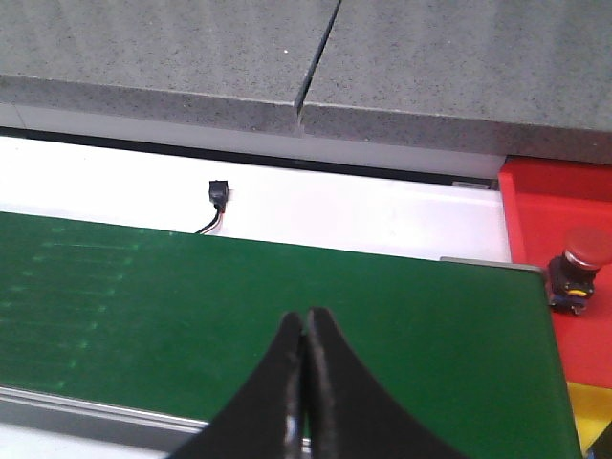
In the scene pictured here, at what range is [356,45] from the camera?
568 millimetres

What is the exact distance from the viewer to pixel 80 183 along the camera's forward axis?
0.544 meters

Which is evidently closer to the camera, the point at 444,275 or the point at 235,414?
the point at 235,414

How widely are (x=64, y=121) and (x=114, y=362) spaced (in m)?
0.379

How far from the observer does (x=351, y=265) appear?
368mm

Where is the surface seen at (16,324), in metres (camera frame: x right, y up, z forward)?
(-0.203, -0.075, 0.336)

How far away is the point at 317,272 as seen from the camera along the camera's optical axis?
1.196ft

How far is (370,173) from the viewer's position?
0.558m

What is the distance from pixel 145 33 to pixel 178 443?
48.4cm

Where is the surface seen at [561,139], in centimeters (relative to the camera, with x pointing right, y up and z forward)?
(24.9, 7.6, 45.6)

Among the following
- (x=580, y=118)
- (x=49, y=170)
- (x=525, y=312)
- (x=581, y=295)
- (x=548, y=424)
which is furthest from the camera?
(x=49, y=170)

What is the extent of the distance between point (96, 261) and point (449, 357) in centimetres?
27.5

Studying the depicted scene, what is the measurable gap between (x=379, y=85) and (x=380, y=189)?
11.3 centimetres

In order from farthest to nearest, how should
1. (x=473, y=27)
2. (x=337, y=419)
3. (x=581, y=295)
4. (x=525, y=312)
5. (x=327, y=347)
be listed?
(x=473, y=27), (x=581, y=295), (x=525, y=312), (x=327, y=347), (x=337, y=419)

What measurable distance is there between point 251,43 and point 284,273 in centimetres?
33.4

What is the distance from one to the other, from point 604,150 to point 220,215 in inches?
15.19

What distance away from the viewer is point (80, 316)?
34.0 cm

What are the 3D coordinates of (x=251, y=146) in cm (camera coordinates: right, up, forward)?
(-6.0, 8.5, 55.7)

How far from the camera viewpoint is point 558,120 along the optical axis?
1.491 feet

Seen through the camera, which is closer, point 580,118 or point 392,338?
point 392,338

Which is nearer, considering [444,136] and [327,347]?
[327,347]

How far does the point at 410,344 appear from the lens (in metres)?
0.322

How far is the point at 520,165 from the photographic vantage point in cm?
49.7
